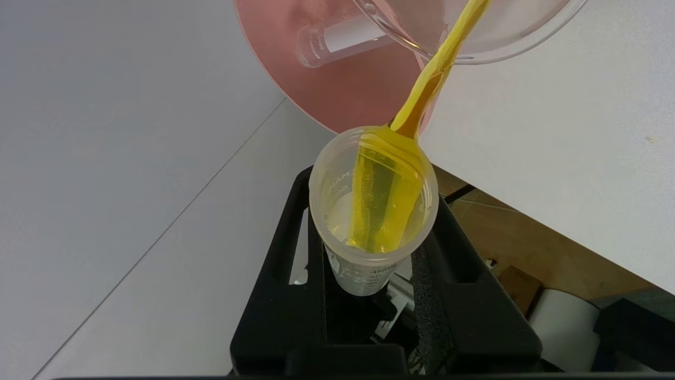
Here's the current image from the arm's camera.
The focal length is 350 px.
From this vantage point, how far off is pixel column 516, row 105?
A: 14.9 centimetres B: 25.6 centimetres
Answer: B
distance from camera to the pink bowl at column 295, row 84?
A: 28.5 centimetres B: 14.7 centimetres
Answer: A
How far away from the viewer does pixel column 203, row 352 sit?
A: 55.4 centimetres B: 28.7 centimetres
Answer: A
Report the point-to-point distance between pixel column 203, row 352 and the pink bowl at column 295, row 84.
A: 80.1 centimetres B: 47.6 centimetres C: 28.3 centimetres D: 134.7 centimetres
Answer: B
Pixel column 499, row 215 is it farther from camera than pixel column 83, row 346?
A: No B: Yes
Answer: B
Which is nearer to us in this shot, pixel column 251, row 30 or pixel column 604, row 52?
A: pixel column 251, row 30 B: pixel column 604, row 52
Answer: B
